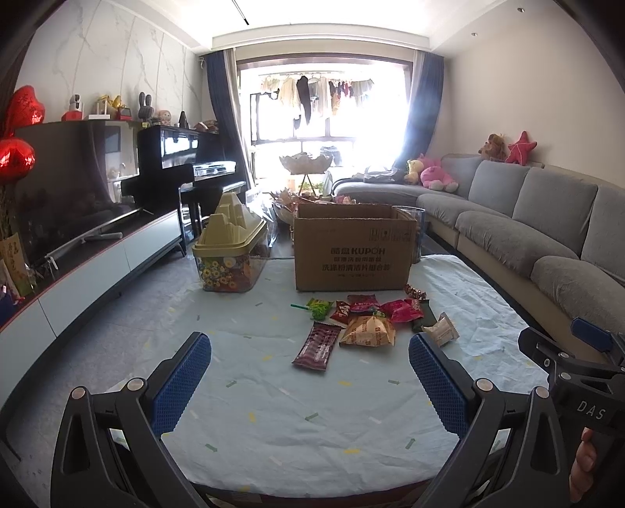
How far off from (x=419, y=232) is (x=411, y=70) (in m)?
3.179

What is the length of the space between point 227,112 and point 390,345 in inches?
118.66

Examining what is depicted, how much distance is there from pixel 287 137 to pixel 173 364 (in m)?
4.542

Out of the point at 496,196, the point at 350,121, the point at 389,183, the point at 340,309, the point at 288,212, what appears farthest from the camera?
the point at 350,121

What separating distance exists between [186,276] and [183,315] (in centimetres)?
121.2

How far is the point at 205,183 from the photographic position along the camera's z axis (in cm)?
208.9

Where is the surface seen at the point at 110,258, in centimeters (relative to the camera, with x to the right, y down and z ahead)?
(-104.4, -3.7, 94.4)

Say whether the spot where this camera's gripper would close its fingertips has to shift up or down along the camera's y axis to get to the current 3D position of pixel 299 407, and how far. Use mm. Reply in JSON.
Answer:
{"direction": "down", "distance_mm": 127}

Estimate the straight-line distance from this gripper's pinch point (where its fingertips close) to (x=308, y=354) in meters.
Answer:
0.203

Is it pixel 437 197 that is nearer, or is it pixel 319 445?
pixel 319 445

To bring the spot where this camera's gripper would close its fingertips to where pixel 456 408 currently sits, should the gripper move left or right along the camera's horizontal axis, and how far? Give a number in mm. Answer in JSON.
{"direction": "right", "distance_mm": 49}

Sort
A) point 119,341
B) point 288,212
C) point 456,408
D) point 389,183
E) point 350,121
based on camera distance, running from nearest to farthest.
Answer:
point 456,408 → point 288,212 → point 119,341 → point 389,183 → point 350,121

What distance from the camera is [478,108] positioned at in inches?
66.81

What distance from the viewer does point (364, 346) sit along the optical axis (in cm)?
33.3

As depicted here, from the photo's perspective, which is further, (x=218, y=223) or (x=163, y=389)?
(x=218, y=223)

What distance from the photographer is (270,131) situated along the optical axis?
12.667 ft

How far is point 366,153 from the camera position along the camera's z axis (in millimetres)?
3896

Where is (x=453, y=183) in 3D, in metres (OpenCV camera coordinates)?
(1.469, -0.842, 2.034)

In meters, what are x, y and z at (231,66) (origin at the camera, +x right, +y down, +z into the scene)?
(-0.974, -2.492, 2.107)

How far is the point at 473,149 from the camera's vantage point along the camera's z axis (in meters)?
2.003

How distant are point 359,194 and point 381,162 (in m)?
2.231

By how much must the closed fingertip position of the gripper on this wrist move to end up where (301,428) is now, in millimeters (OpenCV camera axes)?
(-8, 140, 85)

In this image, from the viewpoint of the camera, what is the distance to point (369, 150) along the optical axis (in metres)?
3.827

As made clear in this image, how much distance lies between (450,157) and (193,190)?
2929 millimetres

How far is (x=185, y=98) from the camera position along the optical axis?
79.04 inches

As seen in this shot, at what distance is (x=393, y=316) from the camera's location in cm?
35.8
